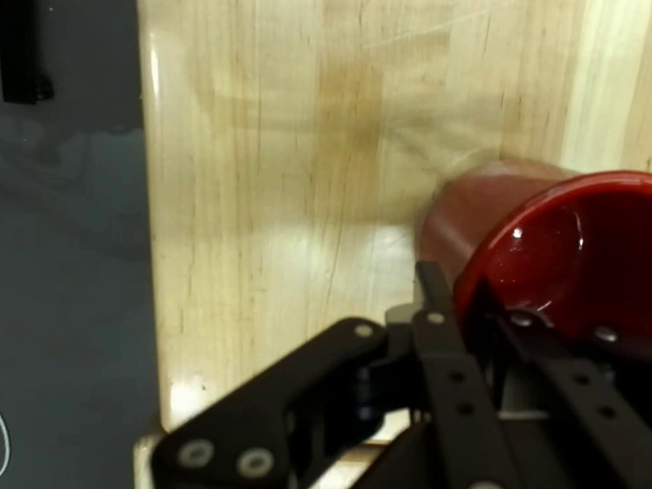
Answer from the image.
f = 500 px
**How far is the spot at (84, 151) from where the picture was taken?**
around 46.9 inches

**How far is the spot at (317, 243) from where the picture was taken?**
around 8.9 inches

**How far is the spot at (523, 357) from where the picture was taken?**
around 4.2 inches

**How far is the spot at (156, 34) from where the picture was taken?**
around 8.0 inches

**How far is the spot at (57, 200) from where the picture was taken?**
around 48.2 inches

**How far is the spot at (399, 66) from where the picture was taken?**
around 8.0 inches

